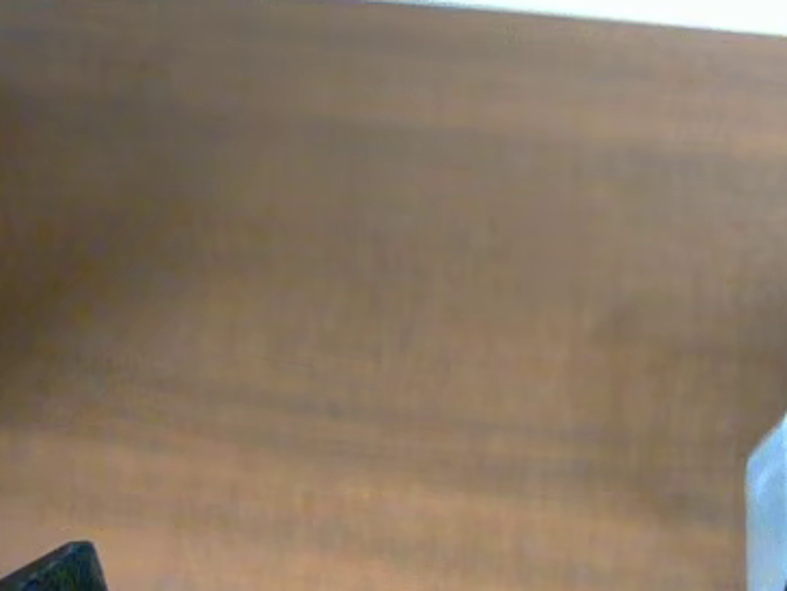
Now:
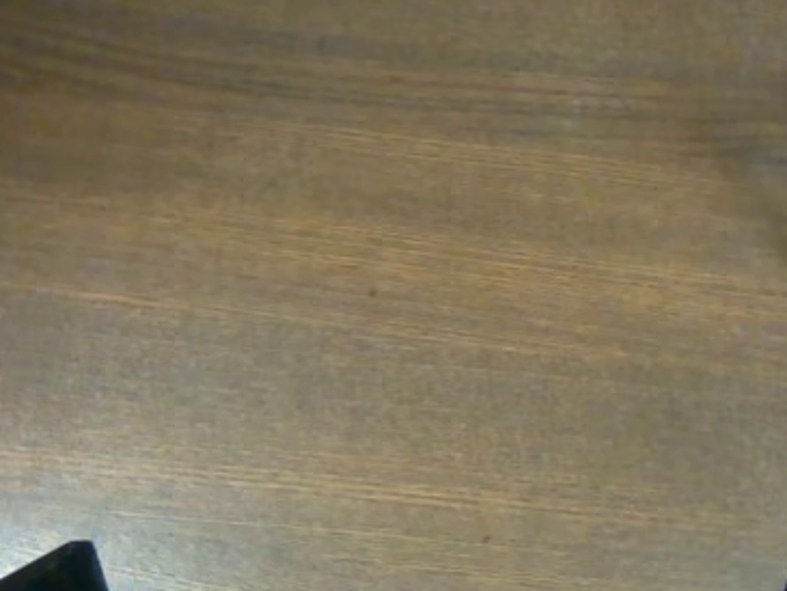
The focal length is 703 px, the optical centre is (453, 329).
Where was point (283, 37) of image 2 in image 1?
[302, 403]
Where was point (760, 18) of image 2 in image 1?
[682, 394]
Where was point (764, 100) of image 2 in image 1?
[690, 461]
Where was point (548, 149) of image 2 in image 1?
[516, 502]
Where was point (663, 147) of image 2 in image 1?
[610, 501]
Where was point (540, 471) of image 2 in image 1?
out of view
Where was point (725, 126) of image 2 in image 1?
[660, 483]
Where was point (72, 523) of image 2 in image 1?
out of view
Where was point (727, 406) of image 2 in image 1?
out of view
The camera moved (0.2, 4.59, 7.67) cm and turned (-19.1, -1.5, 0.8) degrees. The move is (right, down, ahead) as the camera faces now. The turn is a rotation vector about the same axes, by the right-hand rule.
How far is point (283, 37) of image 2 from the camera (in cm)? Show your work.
Match in image 1: (302, 403)
Lens distortion: small
Corrected for the turn = (302, 403) rotated by (19.1, 1.5, -0.8) degrees = (318, 168)
Parallax in y = 168 - 37 = 131 px
Pixels from centre = 168 - 329 = -161 px
Depth = (focal length · move down - pixels from centre · move ahead) / parallax = (703 · 4.59 - (-161) · 7.67) / 131 = (3226.77 - (-1234.87)) / 131 = 4461.64 / 131 = 34.1 cm
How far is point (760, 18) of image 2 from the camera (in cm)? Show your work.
Match in image 1: (682, 394)
Lens distortion: small
Corrected for the turn = (682, 394) rotated by (19.1, 1.5, -0.8) degrees = (708, 152)
Parallax in y = 152 - 18 = 134 px
Pixels from centre = 152 - 329 = -177 px
Depth = (focal length · move down - pixels from centre · move ahead) / parallax = (703 · 4.59 - (-177) · 7.67) / 134 = (3226.77 - (-1357.59)) / 134 = 4584.36 / 134 = 34.2 cm
